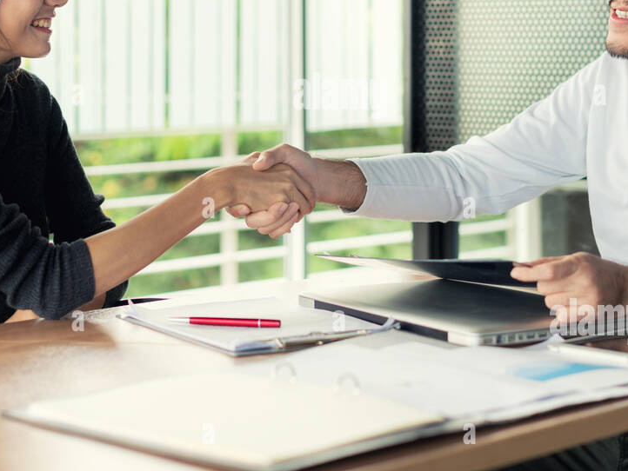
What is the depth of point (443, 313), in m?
1.364
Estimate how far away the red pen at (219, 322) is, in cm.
131.9
